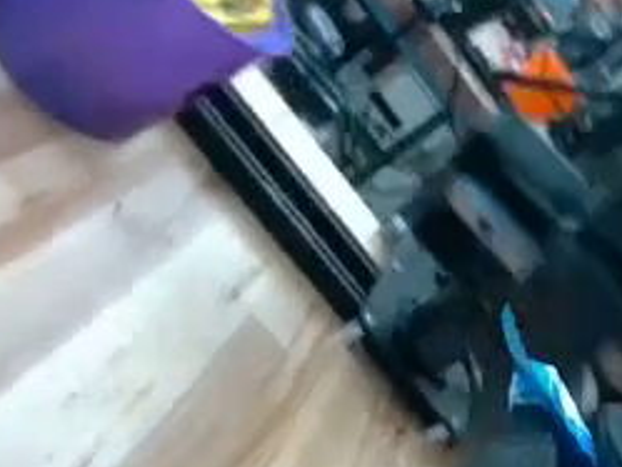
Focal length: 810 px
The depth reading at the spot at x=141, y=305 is 47 cm.
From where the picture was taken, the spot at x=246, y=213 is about 61 cm away.
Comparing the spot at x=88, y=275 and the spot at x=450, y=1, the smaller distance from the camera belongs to the spot at x=88, y=275.
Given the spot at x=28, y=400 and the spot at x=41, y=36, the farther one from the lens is the spot at x=41, y=36.
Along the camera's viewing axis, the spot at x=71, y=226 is 46 cm out.
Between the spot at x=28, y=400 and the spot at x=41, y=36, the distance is 21 cm.
